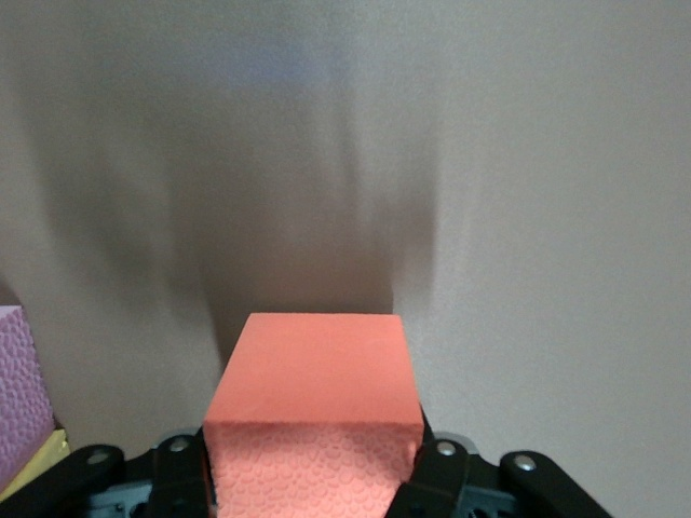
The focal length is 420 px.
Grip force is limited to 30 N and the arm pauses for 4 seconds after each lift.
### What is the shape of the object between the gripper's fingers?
A rectangular block

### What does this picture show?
A gripper holds a salmon-orange block with a bumpy front face above a plain pale surface, with purple and yellow objects partly visible at the left edge.

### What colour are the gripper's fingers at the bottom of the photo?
The gripper's fingers are mainly black.

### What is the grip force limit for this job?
30 N

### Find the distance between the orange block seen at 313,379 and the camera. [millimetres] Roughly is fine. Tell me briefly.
It's roughly 129 millimetres from the lens.

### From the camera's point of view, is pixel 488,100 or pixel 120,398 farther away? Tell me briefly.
Pixel 120,398 is the more distant one.

